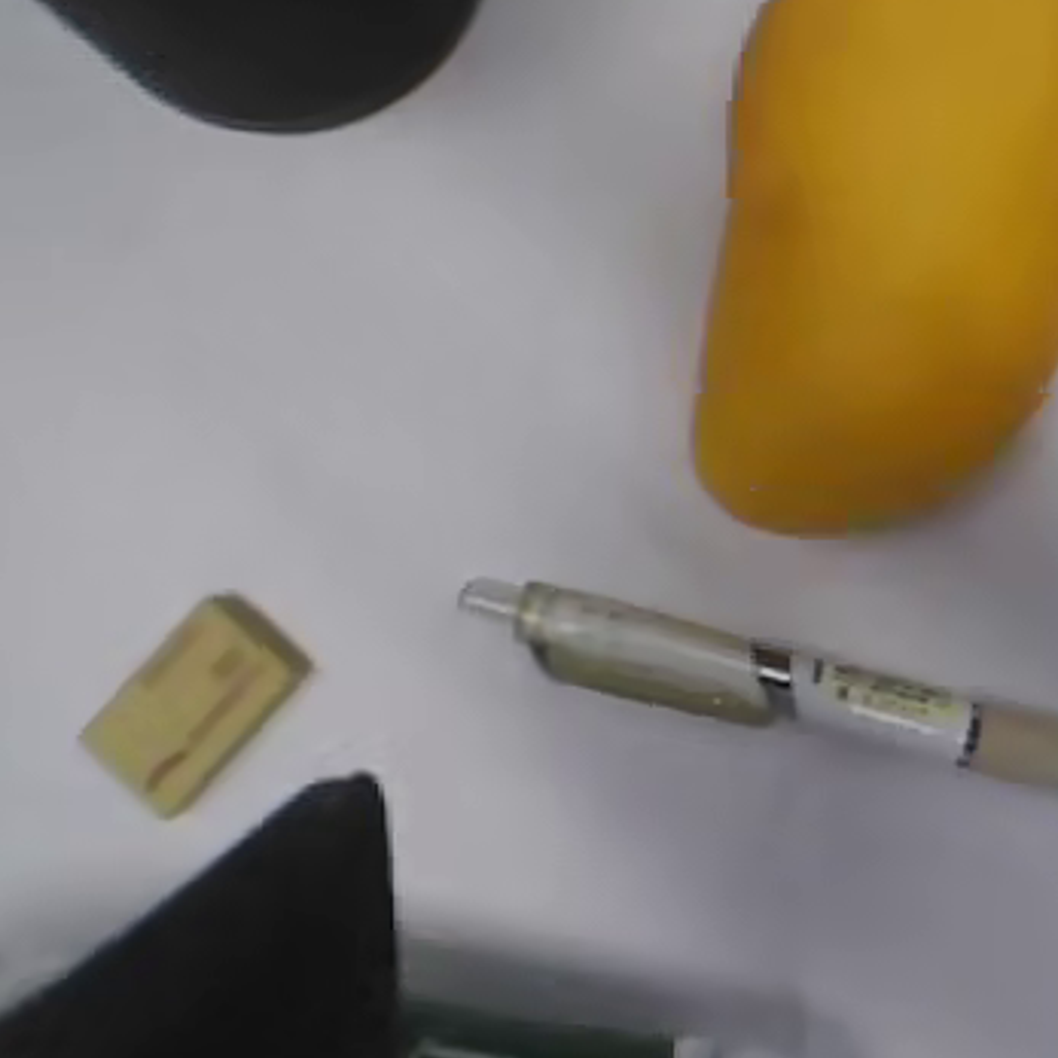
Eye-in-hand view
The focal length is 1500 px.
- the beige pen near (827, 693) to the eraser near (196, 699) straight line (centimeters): 10.7
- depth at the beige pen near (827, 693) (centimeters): 26.0
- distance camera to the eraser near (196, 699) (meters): 0.253
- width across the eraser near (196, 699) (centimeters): 2.2
